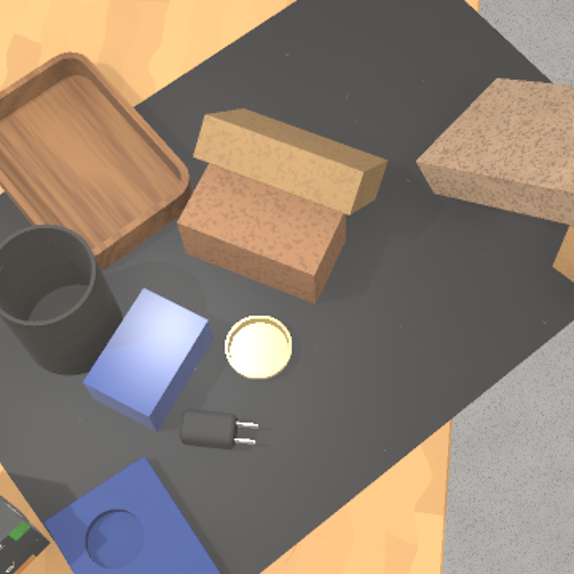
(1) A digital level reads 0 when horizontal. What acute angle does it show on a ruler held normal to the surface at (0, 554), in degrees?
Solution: 1
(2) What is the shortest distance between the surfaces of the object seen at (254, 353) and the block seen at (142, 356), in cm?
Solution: 1.2
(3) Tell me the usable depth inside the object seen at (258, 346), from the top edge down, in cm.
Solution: 0.8
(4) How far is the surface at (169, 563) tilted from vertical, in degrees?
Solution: 90
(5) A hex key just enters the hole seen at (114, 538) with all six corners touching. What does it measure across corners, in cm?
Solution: 4.4
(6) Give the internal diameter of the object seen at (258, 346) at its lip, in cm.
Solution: 4.9
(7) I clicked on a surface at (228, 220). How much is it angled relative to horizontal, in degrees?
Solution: 0
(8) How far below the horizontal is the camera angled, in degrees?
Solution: 66
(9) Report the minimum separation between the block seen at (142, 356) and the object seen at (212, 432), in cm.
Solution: 1.5
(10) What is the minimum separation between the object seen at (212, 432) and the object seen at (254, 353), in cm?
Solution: 3.4
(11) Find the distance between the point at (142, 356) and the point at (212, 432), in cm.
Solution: 7.9
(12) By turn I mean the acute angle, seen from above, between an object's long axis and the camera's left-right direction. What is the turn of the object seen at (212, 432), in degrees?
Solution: 7
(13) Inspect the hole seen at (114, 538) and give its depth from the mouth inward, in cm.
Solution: 0.9
